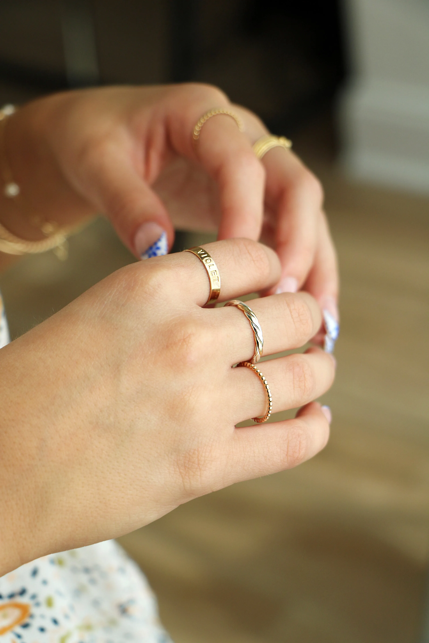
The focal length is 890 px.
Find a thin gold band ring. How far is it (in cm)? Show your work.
Location: (209, 272)
Endpoints: (199, 245), (217, 297)
Span in pixels = sqrt((217 - 199)^2 + (297 - 245)^2) = 55 px
Actual span ≈ 1.6 cm
Depth = focal length * actual span / span in pixels = 890 * 1.6 / 55 = 25.9 cm
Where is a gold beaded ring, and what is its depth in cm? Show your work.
Location: (266, 390)
Endpoints: (253, 364), (267, 418)
Span in pixels = sqrt((267 - 253)^2 + (418 - 364)^2) = 56 px
Actual span ≈ 1.7 cm
Depth = focal length * actual span / span in pixels = 890 * 1.7 / 56 = 27.0 cm
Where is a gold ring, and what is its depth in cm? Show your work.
Location: (253, 327)
Endpoints: (238, 299), (260, 359)
Span in pixels = sqrt((260 - 238)^2 + (359 - 299)^2) = 64 px
Actual span ≈ 1.8 cm
Depth = focal length * actual span / span in pixels = 890 * 1.8 / 64 = 25.0 cm
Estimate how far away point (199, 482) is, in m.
0.25
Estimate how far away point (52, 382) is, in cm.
24.1
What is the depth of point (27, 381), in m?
0.24
